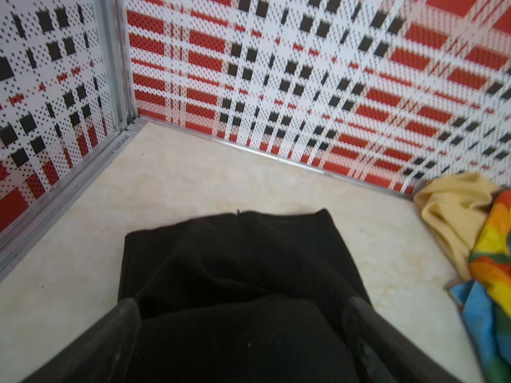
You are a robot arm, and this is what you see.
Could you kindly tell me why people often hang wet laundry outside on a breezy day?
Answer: Moving air helps the water evaporate, so the laundry dries faster.
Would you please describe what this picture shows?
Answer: A black cloth lies on a pale surface beside patterned red, white and black walls, with a beige cloth and a rainbow-coloured cloth at the right edge.
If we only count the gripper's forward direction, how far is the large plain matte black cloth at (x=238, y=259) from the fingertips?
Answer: 16.2 centimeters more.
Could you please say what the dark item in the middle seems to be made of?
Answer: It seems to be made of fabric.
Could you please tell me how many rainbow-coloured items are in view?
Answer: There is one rainbow-coloured item in view.
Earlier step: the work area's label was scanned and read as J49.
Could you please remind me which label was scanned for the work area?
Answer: Label J49.
